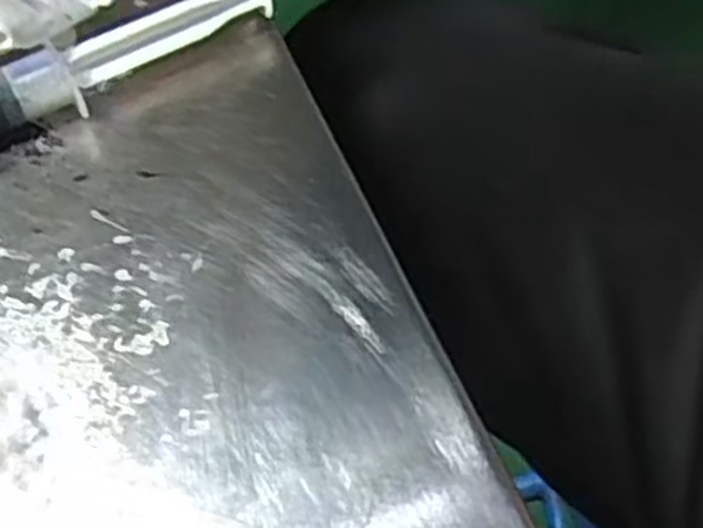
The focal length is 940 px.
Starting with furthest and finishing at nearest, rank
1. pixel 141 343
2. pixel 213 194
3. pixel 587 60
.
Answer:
pixel 587 60 > pixel 213 194 > pixel 141 343

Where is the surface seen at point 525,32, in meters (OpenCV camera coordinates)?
(0.068, -0.091, 0.371)

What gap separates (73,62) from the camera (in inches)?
10.79

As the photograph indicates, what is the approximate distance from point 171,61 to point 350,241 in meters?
0.081

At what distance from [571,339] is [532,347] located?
15 millimetres

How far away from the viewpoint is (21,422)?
230 mm

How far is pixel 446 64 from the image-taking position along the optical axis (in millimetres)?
351

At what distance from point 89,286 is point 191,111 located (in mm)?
65

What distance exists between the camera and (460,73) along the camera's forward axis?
0.353 metres

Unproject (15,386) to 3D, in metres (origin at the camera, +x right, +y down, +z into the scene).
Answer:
(-0.086, 0.031, 0.236)

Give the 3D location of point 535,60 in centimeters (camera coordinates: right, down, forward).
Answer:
(6.9, -7.7, 35.7)

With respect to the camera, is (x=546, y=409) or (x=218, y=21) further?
(x=546, y=409)

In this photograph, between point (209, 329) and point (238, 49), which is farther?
point (238, 49)

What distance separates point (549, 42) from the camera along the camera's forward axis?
1.195 ft

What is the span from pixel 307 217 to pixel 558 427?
0.159 metres

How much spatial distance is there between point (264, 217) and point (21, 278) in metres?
0.069

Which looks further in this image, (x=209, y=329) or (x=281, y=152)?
(x=281, y=152)

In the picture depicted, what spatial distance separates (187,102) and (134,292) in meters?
0.065

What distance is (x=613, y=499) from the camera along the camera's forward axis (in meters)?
0.370

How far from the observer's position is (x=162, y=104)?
285 millimetres

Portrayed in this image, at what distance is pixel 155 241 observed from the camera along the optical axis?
262 mm

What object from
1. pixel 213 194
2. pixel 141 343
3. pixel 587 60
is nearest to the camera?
pixel 141 343

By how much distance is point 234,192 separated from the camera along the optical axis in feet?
0.891
